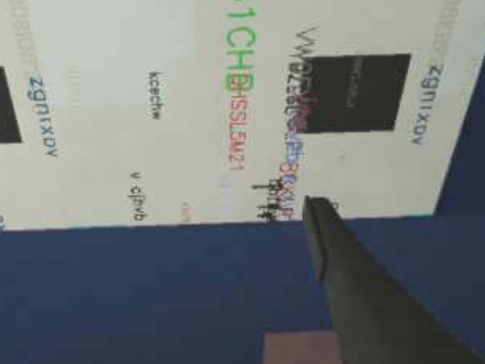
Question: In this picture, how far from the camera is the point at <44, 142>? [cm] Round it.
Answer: 52

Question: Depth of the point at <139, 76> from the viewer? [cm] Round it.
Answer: 48

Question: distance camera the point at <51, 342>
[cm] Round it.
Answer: 198

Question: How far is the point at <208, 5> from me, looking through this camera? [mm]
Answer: 444

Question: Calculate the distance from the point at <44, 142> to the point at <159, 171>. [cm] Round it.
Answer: 13

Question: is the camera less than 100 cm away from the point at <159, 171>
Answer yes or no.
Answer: yes

